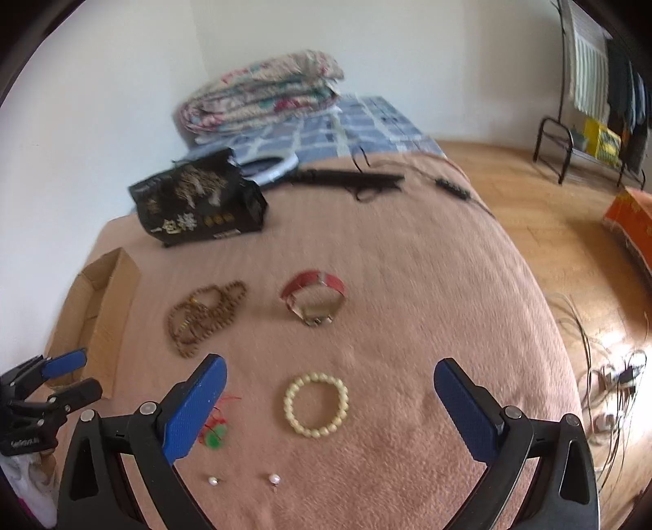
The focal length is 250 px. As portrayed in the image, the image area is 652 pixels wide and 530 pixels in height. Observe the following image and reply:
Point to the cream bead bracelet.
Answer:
[316,405]

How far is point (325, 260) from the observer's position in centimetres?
32.1

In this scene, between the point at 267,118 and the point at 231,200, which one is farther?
the point at 267,118

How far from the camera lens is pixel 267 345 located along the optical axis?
0.834ft

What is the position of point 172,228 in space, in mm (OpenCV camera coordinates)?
(-276, -96, 377)

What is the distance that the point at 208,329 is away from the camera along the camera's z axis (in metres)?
0.27

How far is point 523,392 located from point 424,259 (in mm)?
199

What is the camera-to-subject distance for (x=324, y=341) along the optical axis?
0.25 m

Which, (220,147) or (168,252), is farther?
(220,147)

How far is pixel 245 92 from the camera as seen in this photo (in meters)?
0.82

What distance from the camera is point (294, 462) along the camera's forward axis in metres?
0.18

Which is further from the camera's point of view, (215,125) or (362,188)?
(215,125)

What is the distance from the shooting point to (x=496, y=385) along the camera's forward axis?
187 mm

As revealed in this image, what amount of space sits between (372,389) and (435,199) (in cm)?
32.5

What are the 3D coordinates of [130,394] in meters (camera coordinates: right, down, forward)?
(-0.256, 0.144, 0.225)

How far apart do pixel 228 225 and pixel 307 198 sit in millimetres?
148

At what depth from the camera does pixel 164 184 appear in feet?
1.05

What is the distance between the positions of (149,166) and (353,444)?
1.11 metres
